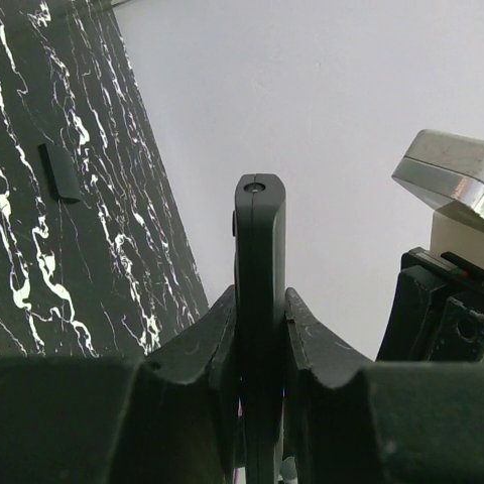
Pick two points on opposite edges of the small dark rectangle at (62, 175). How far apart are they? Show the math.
True span ≈ 6.2 cm
Endpoints: (52, 143), (70, 202)
Span in the image = √((70 − 52)² + (202 − 143)²) = 62 px
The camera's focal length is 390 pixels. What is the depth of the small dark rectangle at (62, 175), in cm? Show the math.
Distance from the camera = focal length × true span / span in the image = 390 × 6.2 / 62 = 39.0 cm
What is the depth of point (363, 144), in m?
0.76
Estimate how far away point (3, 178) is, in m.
0.32
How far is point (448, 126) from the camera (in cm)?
73.4
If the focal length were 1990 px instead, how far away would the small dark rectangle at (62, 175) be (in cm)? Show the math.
Distance from the camera = focal length × true span / span in the image = 1990 × 6.2 / 62 = 199.0 cm
